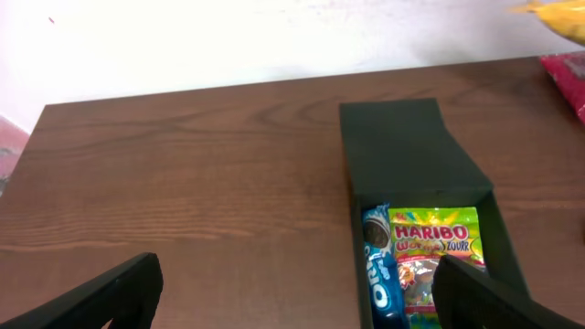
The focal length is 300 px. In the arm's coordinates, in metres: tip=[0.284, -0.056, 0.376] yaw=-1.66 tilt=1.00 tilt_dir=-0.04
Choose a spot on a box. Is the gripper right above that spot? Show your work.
Box: pixel (413, 169)
Spot straight below the gripper: (312, 326)
Offset right in the picture ≈ 0.167 m
Offset up in the picture ≈ 0.218 m
Picture right, in the arm's axes = (cos(yaw), sin(yaw)) = (cos(-1.66), sin(-1.66)) = (-0.089, -0.996)
Picture up, in the arm's axes = (-sin(yaw), cos(yaw)) = (0.996, -0.089)
Move = offset right × picture right + offset up × picture up = 0.167 × (-0.089, -0.996) + 0.218 × (0.996, -0.089) = (0.202, -0.186) m
Goal = tip + move = (0.284, -0.056) + (0.202, -0.186) = (0.486, -0.242) m
Length of the move = √(0.202² + (-0.186)²) = 0.275 m
Lined up (within 0.02 m)? 0.275 ≥ 0.02, so no
